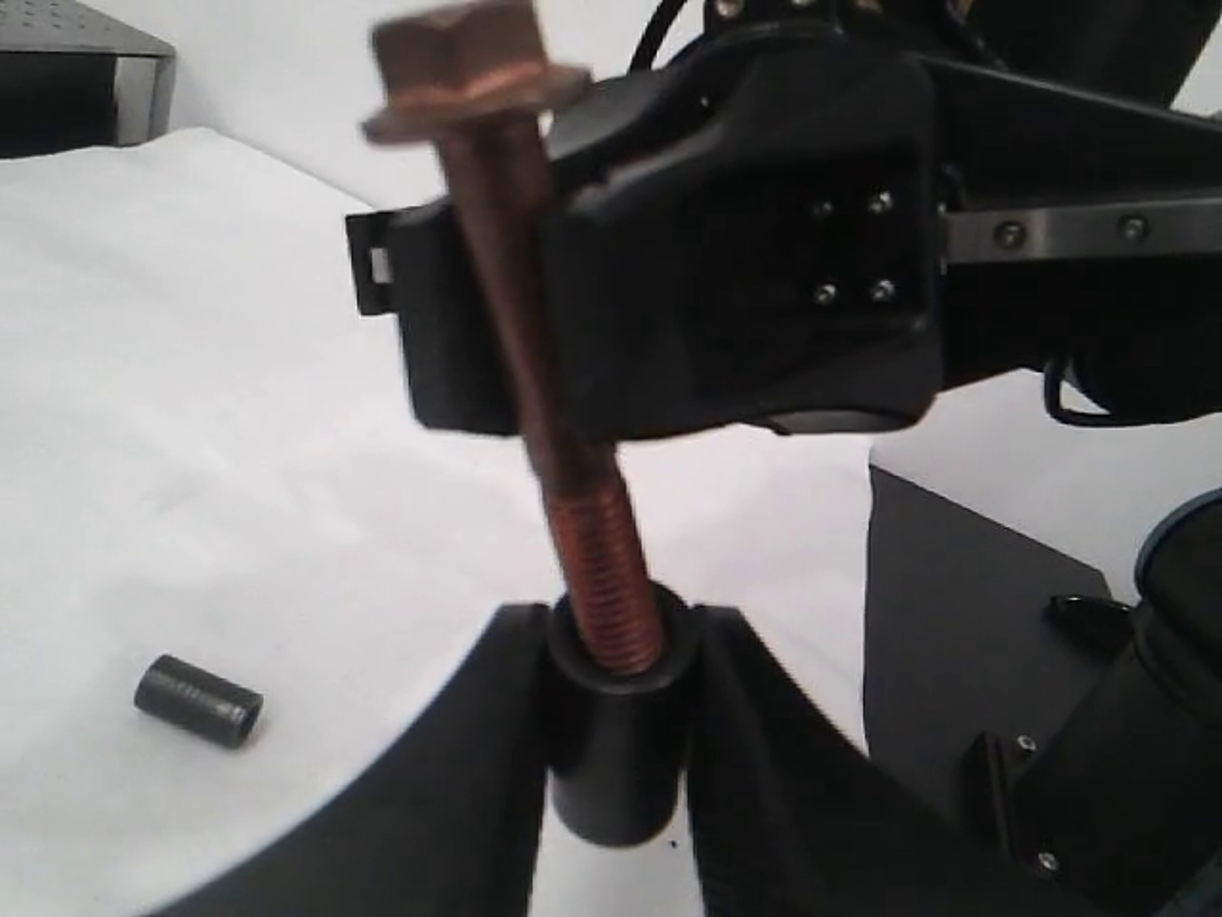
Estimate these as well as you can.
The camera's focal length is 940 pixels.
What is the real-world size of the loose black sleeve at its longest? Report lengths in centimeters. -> 3.6 centimetres
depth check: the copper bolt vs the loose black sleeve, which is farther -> The loose black sleeve
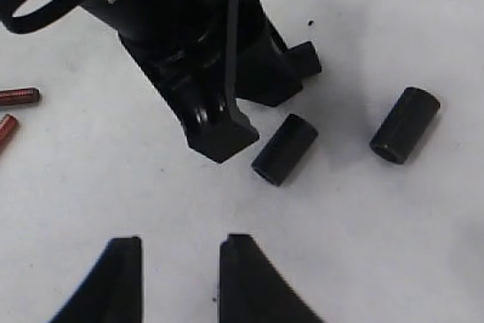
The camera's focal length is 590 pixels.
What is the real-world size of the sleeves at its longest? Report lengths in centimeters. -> 3.6 centimetres
